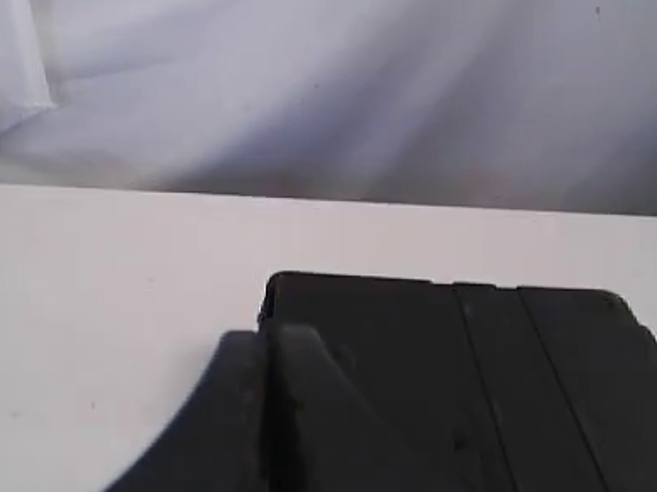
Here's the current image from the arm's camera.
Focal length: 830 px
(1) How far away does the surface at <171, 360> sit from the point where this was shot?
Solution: approx. 0.519 m
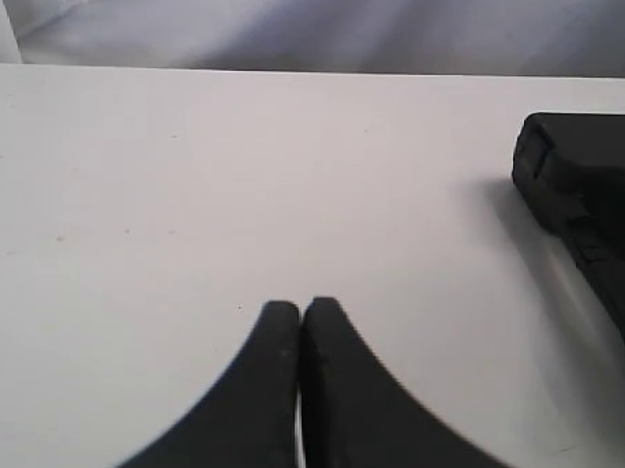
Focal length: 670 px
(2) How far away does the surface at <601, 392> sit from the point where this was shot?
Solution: approx. 0.358 m
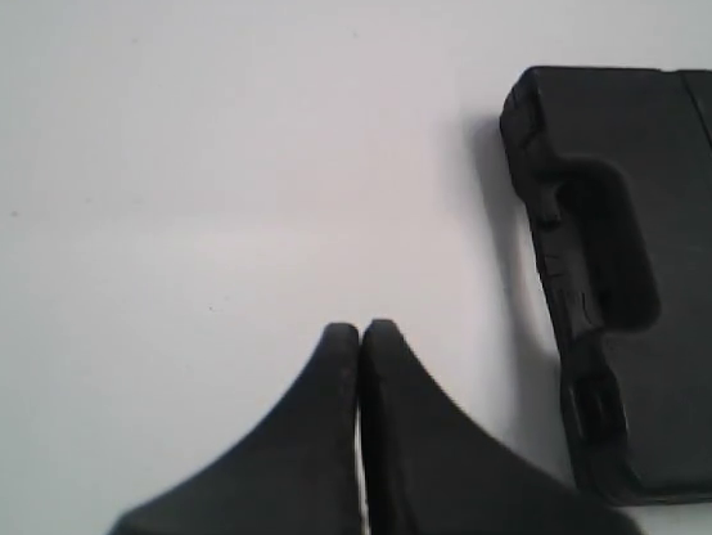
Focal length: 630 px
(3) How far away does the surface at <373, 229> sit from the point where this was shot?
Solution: approx. 0.419 m
